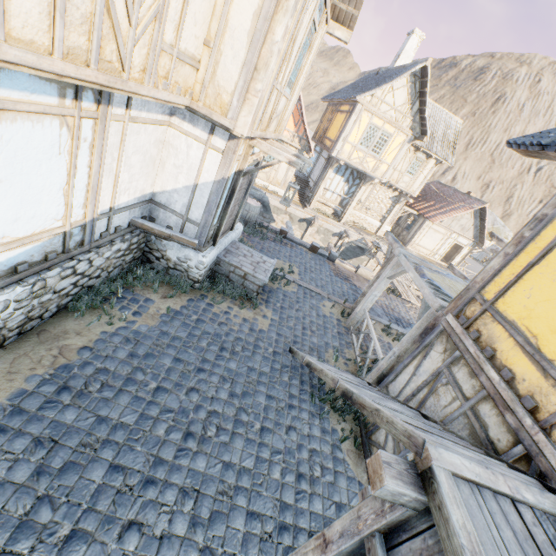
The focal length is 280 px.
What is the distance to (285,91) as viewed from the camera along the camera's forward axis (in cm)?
638

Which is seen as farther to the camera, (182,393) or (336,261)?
(336,261)

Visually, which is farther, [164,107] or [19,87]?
[164,107]

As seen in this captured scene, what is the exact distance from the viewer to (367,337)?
932 centimetres

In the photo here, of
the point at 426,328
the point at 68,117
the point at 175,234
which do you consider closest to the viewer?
the point at 68,117

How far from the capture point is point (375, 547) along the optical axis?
223 centimetres

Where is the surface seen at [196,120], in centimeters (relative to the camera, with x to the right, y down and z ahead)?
(-169, -328, 579)

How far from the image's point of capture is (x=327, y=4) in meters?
6.11

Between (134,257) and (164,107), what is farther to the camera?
(134,257)

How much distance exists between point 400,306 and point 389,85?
1230 centimetres

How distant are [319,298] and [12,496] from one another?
845 centimetres

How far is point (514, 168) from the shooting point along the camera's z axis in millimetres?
63344

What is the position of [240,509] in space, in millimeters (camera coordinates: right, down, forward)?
(-537, 3292, 3953)

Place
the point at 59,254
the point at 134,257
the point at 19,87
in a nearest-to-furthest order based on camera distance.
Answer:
the point at 19,87
the point at 59,254
the point at 134,257

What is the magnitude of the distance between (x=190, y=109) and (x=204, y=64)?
77 cm

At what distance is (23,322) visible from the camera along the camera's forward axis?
445 cm

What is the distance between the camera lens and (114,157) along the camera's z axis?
192 inches

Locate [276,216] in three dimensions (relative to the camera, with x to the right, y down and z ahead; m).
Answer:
(-0.09, -4.22, 19.17)

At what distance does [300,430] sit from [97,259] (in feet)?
17.1

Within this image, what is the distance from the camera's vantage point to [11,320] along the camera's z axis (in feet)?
13.7

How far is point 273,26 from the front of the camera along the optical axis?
4.51m

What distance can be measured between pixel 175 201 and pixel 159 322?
9.44 feet

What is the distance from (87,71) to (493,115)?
308 ft
